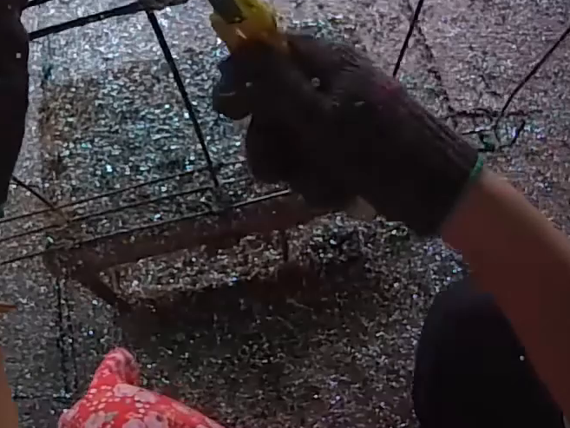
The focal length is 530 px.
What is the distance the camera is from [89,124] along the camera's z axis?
27.56 inches

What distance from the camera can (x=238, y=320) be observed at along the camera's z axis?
836mm

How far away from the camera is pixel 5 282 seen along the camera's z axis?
0.89 m

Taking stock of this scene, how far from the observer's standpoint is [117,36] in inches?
43.04

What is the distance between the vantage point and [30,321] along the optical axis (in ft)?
2.80

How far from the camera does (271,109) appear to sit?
25.5 centimetres

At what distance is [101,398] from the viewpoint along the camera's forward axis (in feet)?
1.34

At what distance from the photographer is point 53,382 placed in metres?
0.80
